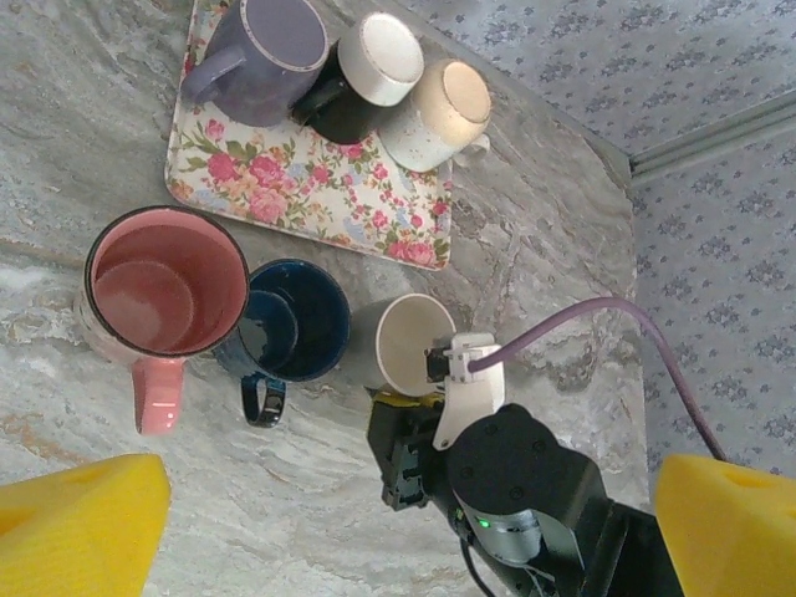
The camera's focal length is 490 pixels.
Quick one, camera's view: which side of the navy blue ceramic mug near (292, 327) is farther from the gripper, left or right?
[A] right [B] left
[B] left

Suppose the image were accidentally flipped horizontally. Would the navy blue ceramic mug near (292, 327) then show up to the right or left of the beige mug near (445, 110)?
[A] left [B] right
[B] right

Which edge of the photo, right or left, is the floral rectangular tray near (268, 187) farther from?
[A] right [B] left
[A] right

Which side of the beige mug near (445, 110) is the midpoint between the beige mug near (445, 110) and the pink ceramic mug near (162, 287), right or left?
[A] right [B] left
[B] left

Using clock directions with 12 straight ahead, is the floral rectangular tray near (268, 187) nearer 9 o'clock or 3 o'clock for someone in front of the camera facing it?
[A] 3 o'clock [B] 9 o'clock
[A] 3 o'clock

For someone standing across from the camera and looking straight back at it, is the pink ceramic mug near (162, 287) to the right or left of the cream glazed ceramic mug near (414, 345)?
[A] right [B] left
[A] right

